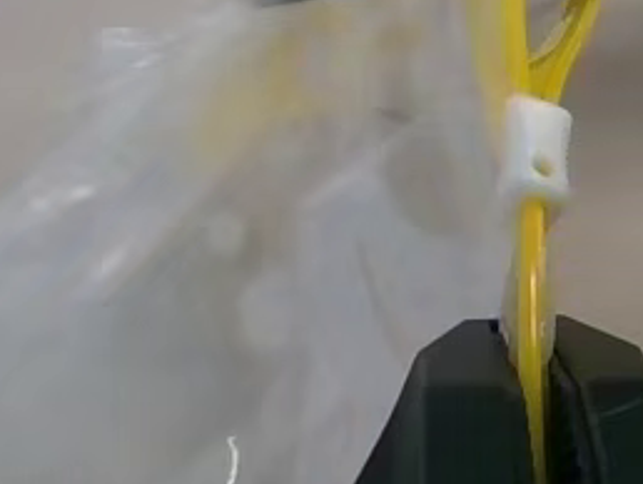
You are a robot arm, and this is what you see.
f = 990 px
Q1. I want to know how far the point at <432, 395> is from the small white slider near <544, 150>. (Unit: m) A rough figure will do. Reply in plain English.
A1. About 0.03m.

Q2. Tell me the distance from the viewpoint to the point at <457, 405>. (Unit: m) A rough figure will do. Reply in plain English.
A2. Its depth is about 0.07m.

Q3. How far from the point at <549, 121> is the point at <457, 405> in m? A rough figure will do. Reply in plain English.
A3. The distance is about 0.04m.

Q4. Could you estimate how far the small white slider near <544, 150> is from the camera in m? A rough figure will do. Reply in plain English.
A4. Approximately 0.10m.

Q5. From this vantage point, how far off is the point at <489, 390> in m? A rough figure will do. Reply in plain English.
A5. 0.07m or so.

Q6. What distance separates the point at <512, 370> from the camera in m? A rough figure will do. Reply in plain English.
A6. About 0.08m from the camera.

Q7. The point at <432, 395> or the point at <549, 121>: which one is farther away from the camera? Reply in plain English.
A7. The point at <549, 121> lies farther out.

